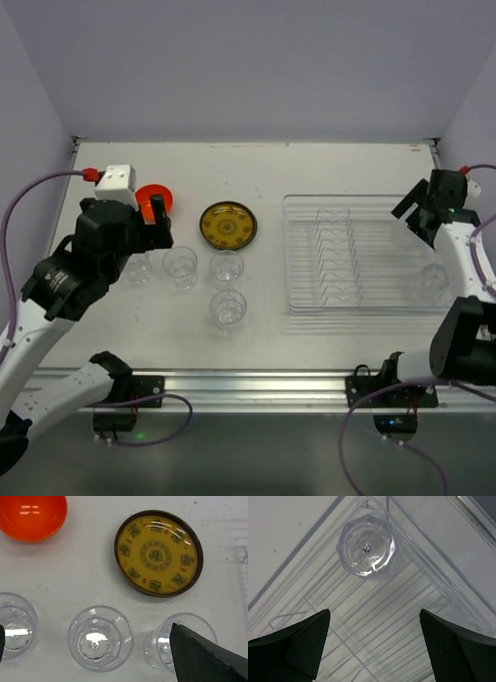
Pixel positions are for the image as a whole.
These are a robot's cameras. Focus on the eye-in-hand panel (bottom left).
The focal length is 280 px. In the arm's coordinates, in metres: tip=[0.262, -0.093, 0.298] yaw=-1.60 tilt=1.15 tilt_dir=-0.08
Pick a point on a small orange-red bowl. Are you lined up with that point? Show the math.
Small orange-red bowl: pixel (29, 506)
Spot straight below the gripper: (73, 673)
Offset right in the image ≈ -0.077 m
Offset up in the image ≈ 0.255 m
Image right, in the arm's axes = (cos(yaw), sin(yaw)) = (cos(-1.60), sin(-1.60)) = (-0.029, -1.000)
Image up, in the arm's axes = (-sin(yaw), cos(yaw)) = (1.000, -0.029)
Move = offset right × image right + offset up × image up = -0.077 × (-0.029, -1.000) + 0.255 × (1.000, -0.029) = (0.257, 0.070) m
Target = tip + move = (0.262, -0.093) + (0.257, 0.070) = (0.519, -0.023) m
Length of the move = √(0.257² + 0.070²) = 0.266 m
Lined up (within 0.02 m)? 0.266 ≥ 0.02, so no
